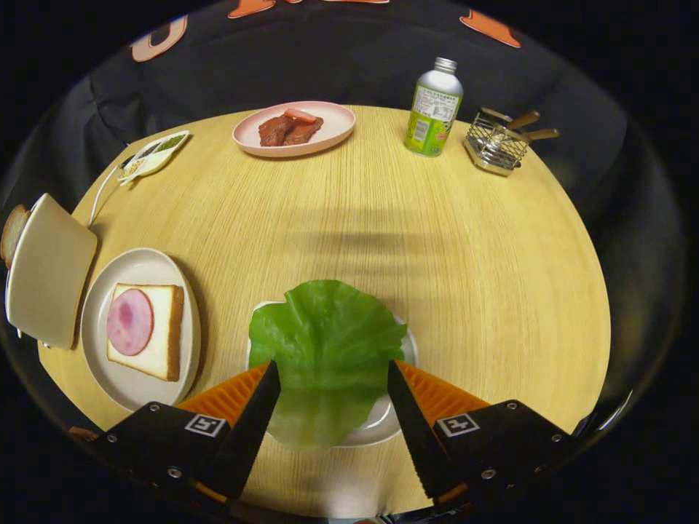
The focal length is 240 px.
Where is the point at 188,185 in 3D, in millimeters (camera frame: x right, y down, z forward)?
(-244, -138, 290)

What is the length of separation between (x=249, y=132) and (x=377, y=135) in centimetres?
22.7

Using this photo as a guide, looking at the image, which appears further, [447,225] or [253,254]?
[447,225]

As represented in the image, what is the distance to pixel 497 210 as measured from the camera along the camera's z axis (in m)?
0.280

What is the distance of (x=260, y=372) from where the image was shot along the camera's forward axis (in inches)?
4.86

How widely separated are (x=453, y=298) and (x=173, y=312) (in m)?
0.274

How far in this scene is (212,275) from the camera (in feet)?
0.727

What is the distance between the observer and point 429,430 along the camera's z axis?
0.067 metres

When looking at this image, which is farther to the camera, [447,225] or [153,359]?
[447,225]

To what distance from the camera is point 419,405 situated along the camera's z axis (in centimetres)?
8.9

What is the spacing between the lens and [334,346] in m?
0.157

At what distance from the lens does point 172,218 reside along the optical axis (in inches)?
10.17

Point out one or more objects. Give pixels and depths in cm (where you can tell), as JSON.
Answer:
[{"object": "wire basket", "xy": [496, 143]}, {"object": "round wooden table", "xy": [483, 292], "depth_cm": 22.1}]

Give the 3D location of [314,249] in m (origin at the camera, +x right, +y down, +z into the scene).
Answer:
(-0.036, -0.014, 0.239)

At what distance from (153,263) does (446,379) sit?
1.096 feet

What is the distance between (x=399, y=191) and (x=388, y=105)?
39.0 cm

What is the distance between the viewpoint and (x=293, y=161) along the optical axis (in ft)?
1.023

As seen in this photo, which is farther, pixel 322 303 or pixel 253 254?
pixel 253 254
